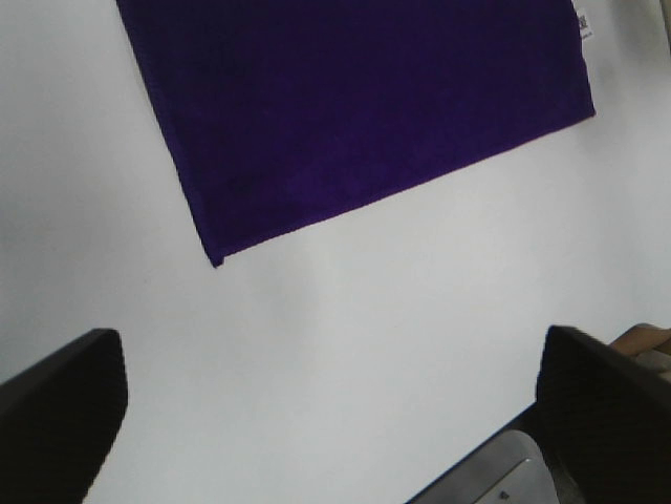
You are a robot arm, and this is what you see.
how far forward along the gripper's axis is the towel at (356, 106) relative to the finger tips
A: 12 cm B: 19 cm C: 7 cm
B
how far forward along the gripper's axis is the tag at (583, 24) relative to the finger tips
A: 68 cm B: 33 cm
B
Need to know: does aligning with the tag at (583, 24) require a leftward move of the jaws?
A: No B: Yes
A
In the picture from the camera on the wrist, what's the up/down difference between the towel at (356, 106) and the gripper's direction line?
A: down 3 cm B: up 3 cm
B
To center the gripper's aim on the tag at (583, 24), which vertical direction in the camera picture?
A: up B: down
A
